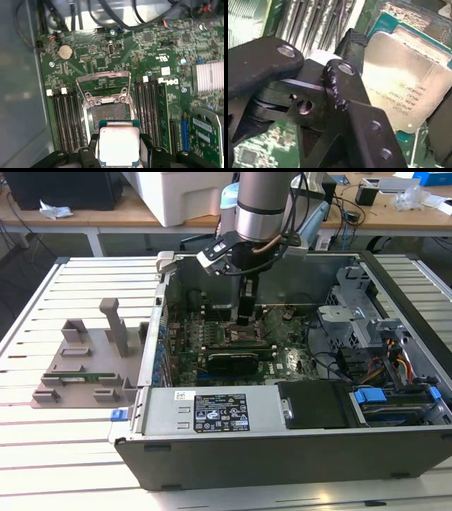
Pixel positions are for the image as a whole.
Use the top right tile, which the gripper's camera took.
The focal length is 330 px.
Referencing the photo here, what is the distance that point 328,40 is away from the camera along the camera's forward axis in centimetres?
21.0

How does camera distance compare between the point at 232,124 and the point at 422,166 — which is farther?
the point at 422,166

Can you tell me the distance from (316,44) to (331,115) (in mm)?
119

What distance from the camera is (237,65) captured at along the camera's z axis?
92 mm

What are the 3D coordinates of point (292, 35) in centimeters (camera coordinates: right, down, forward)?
(-2.9, -3.0, 21.0)

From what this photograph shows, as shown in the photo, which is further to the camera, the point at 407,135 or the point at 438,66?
the point at 407,135

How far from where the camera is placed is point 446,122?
0.454 ft

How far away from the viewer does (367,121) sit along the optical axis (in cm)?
8.7

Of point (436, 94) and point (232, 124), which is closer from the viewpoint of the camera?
point (232, 124)

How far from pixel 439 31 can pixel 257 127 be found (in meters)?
0.136

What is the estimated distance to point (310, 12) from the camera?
0.666 ft

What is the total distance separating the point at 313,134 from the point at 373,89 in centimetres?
4.4

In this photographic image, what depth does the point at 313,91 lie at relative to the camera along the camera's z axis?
0.352 feet

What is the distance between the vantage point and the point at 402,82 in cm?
14.3

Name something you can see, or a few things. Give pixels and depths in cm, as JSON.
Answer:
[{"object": "cpu", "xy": [409, 84], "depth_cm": 14.4}]

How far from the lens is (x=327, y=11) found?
0.202 metres

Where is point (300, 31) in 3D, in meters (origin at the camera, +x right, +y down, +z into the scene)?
(-0.024, -0.032, 0.209)
